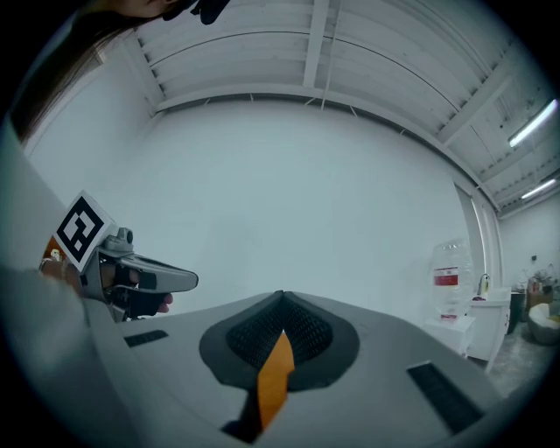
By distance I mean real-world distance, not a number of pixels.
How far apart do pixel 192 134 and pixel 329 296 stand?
1.766m

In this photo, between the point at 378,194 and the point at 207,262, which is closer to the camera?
the point at 207,262

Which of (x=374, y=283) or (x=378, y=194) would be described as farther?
(x=378, y=194)

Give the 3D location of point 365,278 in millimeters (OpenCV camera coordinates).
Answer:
(501, 332, 680)

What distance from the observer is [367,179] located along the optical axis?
0.903 m

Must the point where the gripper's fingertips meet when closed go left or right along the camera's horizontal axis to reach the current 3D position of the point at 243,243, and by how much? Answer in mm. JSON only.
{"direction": "left", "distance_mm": 204}

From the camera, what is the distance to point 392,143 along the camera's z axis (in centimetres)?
109.7

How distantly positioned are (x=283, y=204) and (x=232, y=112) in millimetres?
1259

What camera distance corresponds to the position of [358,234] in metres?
0.764

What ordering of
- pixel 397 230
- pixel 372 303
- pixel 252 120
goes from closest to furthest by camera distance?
pixel 372 303 → pixel 397 230 → pixel 252 120

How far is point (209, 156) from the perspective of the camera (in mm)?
927

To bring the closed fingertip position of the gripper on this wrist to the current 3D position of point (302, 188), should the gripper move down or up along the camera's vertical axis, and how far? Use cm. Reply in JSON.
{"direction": "up", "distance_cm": 28.0}

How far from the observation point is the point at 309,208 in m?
0.804

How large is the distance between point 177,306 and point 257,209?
30.37 inches

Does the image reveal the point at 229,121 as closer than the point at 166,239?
No

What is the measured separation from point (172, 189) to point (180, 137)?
68.3cm

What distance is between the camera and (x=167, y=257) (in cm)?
67.3

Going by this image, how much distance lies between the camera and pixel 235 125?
1056 millimetres

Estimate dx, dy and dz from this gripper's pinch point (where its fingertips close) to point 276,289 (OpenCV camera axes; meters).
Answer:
(-0.016, 0.295, 0.546)

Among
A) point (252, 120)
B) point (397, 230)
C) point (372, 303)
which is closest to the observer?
point (372, 303)

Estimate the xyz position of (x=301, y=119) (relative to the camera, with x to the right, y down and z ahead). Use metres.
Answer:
(0.198, -1.024, 1.104)

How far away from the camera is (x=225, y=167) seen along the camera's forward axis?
88.8 cm

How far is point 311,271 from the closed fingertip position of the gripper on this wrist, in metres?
0.643

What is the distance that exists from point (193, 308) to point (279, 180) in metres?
0.944

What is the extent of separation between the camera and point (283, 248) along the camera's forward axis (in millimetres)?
721

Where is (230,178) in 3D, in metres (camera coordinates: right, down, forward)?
(-0.350, -0.305, 0.856)

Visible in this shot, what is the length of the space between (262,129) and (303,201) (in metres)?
0.793
